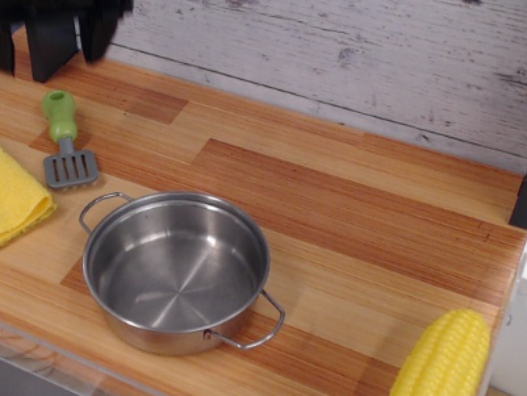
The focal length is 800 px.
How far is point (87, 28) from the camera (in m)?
0.496
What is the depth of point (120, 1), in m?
0.478
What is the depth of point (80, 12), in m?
0.473
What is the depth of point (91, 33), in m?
0.486
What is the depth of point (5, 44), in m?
0.466
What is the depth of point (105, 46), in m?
0.495
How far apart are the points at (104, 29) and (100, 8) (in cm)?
1.4
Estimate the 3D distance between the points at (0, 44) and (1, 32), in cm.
1.1
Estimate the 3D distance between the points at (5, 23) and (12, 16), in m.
0.006
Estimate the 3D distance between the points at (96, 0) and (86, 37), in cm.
3.8
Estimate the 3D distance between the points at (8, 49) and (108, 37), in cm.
6.0
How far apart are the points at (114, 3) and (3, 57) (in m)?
0.074
